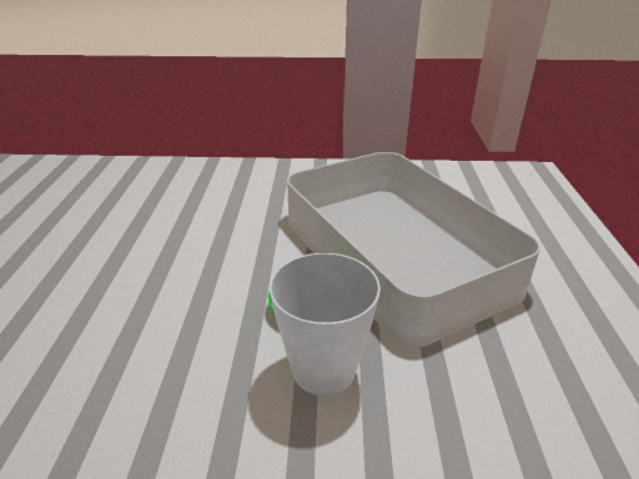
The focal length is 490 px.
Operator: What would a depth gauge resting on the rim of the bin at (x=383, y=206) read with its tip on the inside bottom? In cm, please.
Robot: 6.2
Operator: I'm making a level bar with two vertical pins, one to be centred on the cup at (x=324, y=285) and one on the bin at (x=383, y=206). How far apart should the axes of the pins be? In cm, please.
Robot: 20.3
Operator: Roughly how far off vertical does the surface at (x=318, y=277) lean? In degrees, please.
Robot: 8
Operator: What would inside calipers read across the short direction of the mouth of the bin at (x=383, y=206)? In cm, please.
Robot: 17.2
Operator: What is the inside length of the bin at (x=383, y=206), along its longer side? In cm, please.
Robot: 27.4
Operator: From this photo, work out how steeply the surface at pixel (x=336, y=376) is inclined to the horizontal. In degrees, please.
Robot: 80
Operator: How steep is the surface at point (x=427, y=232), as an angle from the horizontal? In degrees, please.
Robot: 0
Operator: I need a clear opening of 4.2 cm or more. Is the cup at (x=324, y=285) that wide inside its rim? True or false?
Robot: True.
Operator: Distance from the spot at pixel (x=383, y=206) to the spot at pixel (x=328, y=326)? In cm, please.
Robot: 36.0
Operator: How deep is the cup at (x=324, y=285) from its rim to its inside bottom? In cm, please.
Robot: 9.8
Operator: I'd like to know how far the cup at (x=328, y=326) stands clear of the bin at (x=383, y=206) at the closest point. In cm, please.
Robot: 3.8
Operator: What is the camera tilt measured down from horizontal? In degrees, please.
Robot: 34
